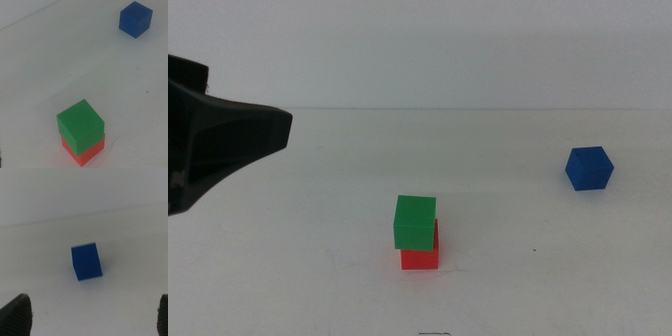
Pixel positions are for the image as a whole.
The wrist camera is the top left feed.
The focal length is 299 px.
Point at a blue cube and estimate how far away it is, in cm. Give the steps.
Pixel: (136, 20)
Edge pixels: (120, 11), (149, 27)
Size in the image = sqrt((149 - 120)**2 + (27 - 11)**2) = 33 px
Physical size ~ 7.4 cm
Depth = focal length * physical size / size in the image = 299 * 7.4 / 33 = 67.0 cm
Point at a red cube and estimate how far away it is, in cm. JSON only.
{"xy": [83, 158], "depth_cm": 46.4}
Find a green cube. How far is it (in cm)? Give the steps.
Pixel: (79, 124)
Edge pixels: (68, 107), (93, 145)
Size in the image = sqrt((93 - 68)**2 + (145 - 107)**2) = 45 px
Physical size ~ 6.9 cm
Depth = focal length * physical size / size in the image = 299 * 6.9 / 45 = 45.8 cm
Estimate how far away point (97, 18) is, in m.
0.724
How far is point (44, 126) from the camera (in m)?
0.537
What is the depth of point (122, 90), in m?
0.578
